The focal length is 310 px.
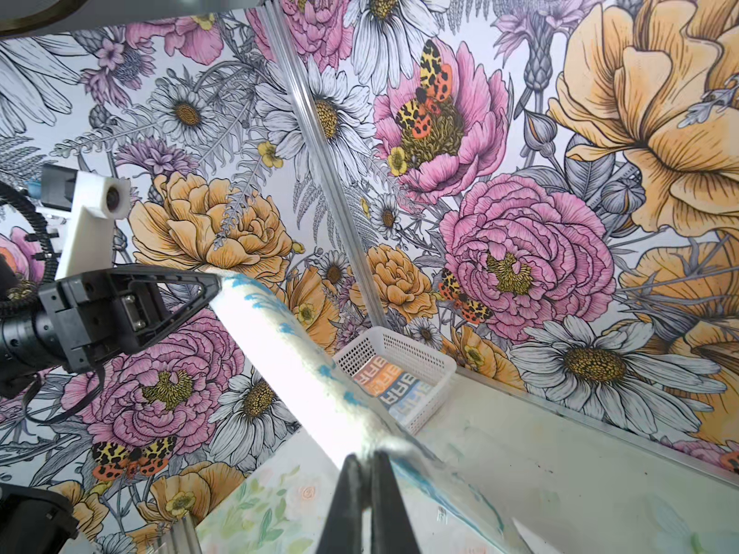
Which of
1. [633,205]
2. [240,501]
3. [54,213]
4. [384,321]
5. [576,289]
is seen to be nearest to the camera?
[54,213]

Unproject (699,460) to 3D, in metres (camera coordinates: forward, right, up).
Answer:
(0.537, 0.585, -0.304)

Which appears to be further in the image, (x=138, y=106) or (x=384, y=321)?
(x=384, y=321)

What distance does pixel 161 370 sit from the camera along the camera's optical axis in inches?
27.53

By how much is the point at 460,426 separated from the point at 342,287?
507mm

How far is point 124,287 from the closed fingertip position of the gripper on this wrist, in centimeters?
26.0

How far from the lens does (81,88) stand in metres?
0.58

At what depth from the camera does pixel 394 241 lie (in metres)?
0.87

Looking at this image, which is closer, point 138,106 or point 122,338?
point 122,338

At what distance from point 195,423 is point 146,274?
65.3 cm

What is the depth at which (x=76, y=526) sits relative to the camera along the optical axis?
366 millimetres

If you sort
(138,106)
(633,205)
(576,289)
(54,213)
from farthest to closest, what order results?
(138,106) > (576,289) > (633,205) > (54,213)

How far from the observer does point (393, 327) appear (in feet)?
3.58

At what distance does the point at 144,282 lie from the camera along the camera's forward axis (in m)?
0.27

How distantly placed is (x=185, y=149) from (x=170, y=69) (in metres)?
0.14

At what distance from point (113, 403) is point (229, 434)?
0.909 ft

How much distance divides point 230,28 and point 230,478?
104.4 centimetres

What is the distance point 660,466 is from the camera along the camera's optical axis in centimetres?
53.0

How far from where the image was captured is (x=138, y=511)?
0.69 meters

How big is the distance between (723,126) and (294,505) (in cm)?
92.2

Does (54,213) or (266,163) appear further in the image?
(266,163)

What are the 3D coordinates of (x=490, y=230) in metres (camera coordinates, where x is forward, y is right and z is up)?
(0.637, 0.246, 0.085)

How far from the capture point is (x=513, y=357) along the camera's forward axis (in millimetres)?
745

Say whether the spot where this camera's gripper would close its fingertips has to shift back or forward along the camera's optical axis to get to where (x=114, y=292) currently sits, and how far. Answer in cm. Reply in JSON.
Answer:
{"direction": "forward", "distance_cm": 15.5}

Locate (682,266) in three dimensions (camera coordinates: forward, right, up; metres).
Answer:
(0.440, 0.440, 0.013)

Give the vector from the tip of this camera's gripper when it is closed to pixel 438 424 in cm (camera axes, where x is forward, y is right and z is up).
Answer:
(65.0, 17.0, -28.4)

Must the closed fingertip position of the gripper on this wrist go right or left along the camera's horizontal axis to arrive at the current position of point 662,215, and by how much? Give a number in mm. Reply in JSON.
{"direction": "right", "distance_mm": 404}
